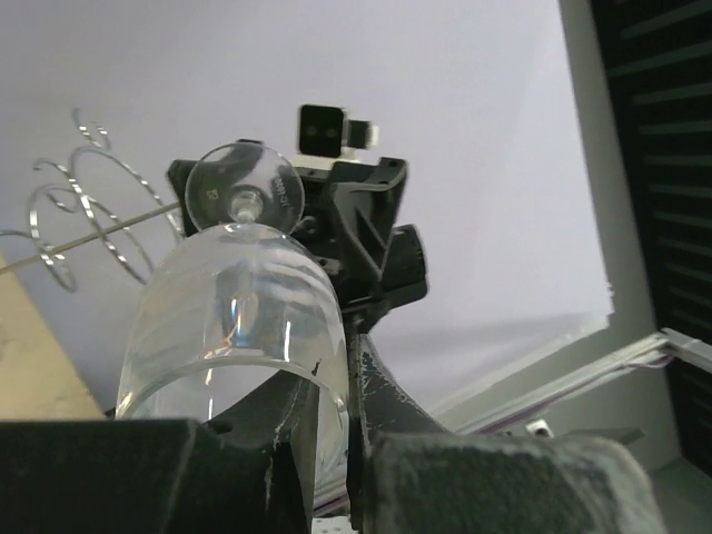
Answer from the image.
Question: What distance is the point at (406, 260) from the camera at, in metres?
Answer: about 0.387 m

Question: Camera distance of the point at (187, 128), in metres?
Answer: about 0.640 m

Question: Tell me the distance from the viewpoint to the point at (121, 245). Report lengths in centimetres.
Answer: about 66.4 cm

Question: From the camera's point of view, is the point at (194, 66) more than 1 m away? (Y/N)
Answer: N

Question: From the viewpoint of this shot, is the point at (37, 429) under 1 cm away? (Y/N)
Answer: N

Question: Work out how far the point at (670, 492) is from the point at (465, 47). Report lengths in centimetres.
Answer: about 305.2 cm

